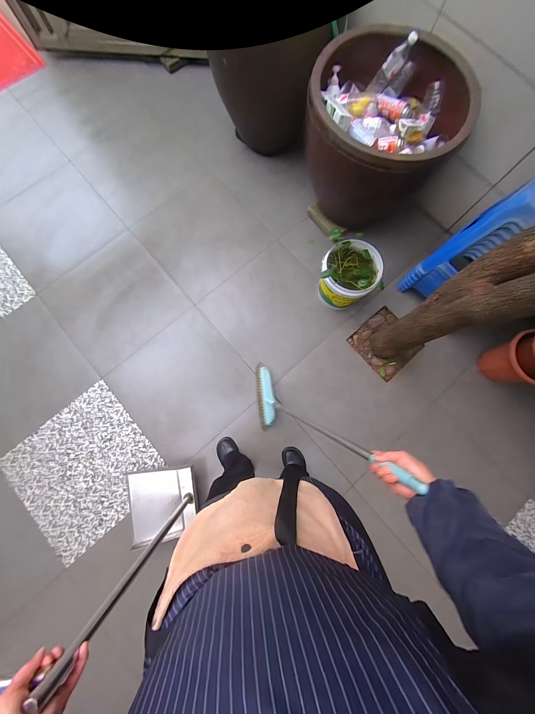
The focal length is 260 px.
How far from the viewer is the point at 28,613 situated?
3.261 feet

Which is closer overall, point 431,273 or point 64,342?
point 431,273

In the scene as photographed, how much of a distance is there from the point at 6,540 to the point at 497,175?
2.75 m

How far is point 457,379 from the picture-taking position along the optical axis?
128.5cm

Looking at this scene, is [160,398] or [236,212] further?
[236,212]

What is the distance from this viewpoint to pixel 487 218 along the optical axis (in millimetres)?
895

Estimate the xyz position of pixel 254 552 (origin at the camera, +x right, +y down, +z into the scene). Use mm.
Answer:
(-17, 249, 327)

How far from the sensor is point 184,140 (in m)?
1.50

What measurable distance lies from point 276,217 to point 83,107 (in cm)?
139.6

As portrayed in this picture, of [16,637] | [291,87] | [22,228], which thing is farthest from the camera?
[22,228]

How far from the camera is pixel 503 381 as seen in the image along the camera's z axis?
4.023 feet

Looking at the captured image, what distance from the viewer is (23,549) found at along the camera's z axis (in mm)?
1214

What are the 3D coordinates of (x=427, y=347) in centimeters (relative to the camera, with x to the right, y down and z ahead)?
(80.2, -4.8, 128.8)

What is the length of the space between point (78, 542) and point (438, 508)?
142.8 centimetres

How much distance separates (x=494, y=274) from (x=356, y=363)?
30.06 inches

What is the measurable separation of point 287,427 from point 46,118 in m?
2.29

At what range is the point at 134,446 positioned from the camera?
1207 millimetres

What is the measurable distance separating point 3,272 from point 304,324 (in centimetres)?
161.5

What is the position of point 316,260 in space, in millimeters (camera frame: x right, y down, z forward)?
(272, -528, 1412)

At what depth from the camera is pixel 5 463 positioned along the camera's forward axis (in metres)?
1.17

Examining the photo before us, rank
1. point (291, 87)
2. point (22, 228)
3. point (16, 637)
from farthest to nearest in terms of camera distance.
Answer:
point (22, 228)
point (291, 87)
point (16, 637)

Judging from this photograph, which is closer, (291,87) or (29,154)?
(291,87)

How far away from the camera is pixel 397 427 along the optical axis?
4.015 feet
